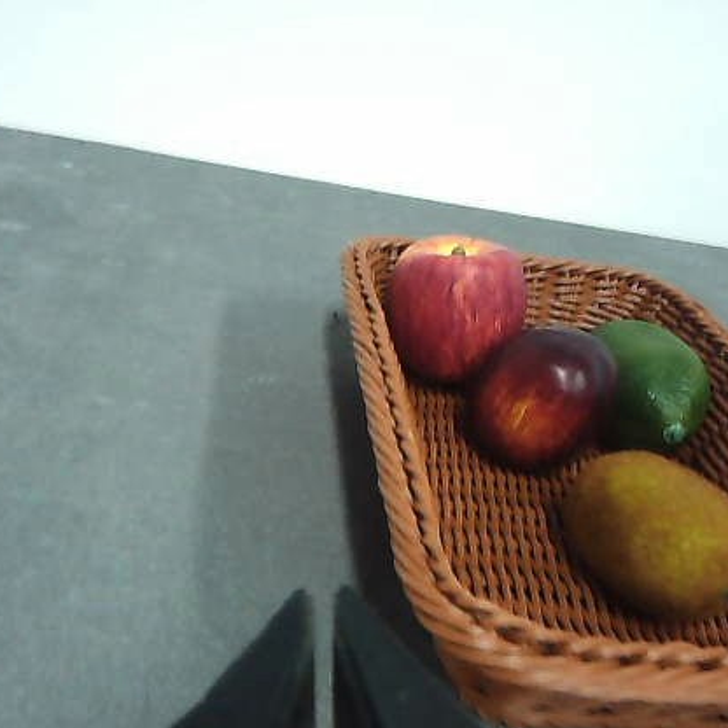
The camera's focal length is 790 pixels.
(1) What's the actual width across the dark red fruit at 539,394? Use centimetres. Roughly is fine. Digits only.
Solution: 7
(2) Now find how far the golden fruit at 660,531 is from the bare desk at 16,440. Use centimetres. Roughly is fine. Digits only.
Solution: 25
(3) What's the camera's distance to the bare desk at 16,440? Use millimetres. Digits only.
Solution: 329
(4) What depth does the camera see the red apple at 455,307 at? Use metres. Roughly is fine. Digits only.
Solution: 0.37
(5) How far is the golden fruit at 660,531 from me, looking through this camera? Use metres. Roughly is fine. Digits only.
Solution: 0.26
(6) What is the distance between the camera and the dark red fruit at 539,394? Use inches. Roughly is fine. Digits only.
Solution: 13
